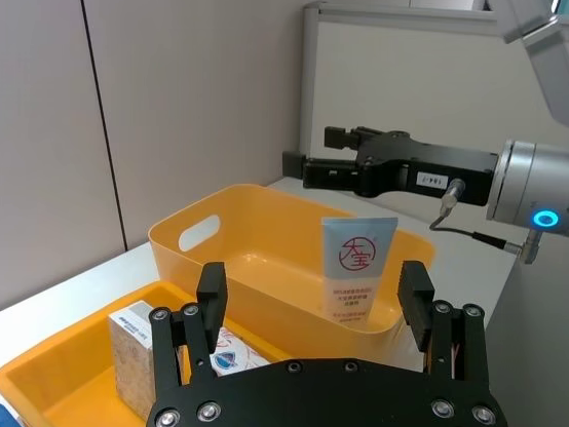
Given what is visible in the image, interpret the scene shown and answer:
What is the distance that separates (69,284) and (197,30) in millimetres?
382

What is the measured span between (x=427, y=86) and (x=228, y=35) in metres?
0.320

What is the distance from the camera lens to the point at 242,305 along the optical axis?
15.90 inches

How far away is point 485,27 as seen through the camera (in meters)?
0.568

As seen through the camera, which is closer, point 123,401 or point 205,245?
point 123,401

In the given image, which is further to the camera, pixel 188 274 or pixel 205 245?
pixel 205 245

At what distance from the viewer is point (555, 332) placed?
0.657m

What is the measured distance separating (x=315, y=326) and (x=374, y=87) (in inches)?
18.74

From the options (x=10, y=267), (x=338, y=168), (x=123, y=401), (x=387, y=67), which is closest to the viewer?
(x=338, y=168)

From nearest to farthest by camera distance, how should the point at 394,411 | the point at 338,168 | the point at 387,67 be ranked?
the point at 394,411, the point at 338,168, the point at 387,67

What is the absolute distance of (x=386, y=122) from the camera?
0.701 metres

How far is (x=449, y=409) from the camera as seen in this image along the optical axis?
0.352 feet

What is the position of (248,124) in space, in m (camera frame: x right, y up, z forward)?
(-0.064, 0.157, 0.723)

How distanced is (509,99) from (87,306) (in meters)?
0.648

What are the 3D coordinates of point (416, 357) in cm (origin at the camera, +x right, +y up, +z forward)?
(15.6, -17.1, 46.7)

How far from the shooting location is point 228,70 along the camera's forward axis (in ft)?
2.075

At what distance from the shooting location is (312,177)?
0.284 metres

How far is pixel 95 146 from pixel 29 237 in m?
0.130

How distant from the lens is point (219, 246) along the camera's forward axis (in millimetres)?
588

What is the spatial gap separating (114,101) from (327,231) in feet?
1.006

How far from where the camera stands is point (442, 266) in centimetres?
63.8

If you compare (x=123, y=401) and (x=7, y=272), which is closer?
(x=123, y=401)

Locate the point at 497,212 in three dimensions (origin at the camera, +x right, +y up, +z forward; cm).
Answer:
(14.0, 0.0, 26.0)
